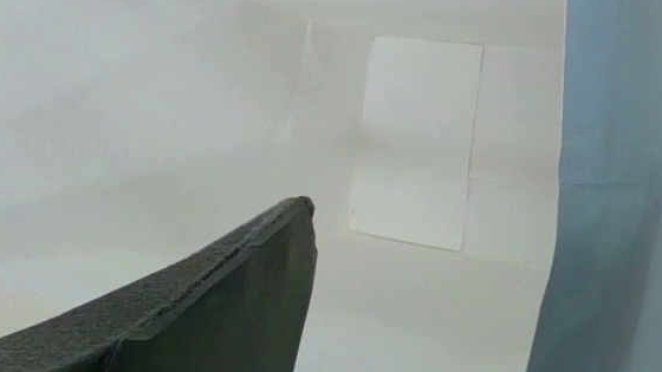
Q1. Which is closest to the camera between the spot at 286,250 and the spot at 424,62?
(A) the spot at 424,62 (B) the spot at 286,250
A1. B

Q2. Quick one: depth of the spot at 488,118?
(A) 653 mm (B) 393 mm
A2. B

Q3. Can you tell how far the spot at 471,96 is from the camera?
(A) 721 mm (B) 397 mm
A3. B

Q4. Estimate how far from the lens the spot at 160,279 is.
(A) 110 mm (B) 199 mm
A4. A

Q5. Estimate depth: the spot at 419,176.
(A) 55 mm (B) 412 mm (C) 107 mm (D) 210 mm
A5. B

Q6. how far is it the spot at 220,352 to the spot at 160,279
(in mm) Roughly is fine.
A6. 13 mm.

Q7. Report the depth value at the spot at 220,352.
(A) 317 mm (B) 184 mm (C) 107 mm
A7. C

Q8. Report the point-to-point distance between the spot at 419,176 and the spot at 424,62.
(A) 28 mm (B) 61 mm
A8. B

